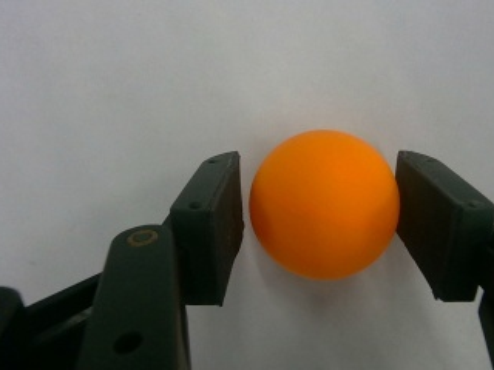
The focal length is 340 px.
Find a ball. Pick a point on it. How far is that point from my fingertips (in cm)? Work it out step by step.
Where the fingertips would meet: at (320, 210), depth ≈ 11.2 cm
Ball: at (323, 213), depth ≈ 7.8 cm
Forward = object depth - fingertip depth = 7.8 - 11.2 = -3.4 cm
Right of the fingertips ≈ -0.2 cm
Down from the fingertips ≈ -0.2 cm
Straight-line distance = √(forward² + right² + down²) = √((-3.4)² + (-0.2)² + (-0.2)²) = 3.4 cm
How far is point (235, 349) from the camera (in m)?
0.110
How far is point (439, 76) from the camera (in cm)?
11.4
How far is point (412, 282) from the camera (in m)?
0.111
